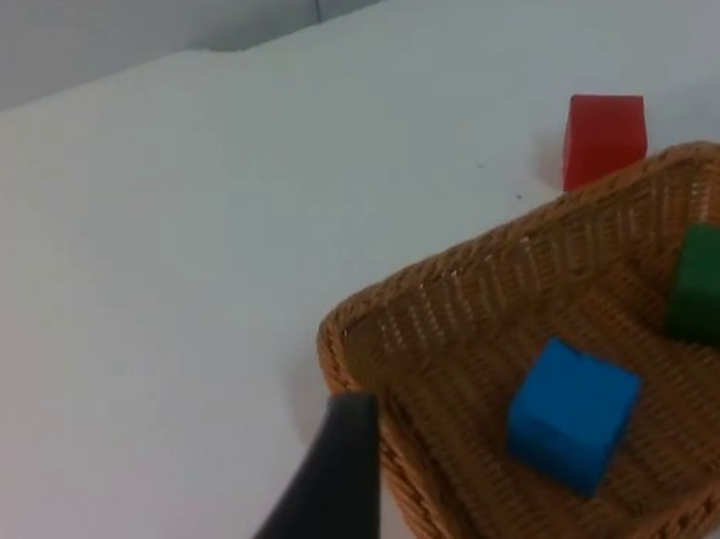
**the blue cube at (571, 407), width
No need to be exact. Don't use digits.**
five centimetres

**I need to know which is nearer the camera, the blue cube at (571, 407) or the red cube at (607, 136).**
the blue cube

**For the log: distance between the blue cube at (571, 407) and the basket at (444, 339)? No need to be exact. Don't use digits.**
ten centimetres

